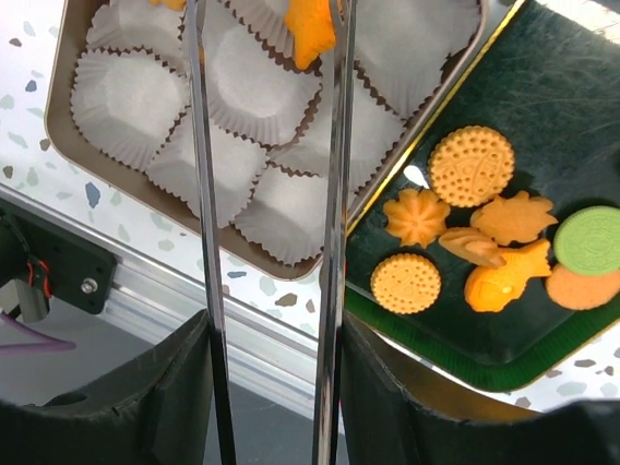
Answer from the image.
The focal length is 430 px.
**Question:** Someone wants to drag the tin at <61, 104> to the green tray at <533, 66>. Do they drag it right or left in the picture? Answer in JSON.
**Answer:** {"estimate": "right"}

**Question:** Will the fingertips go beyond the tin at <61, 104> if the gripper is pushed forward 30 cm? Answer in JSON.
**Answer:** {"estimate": true}

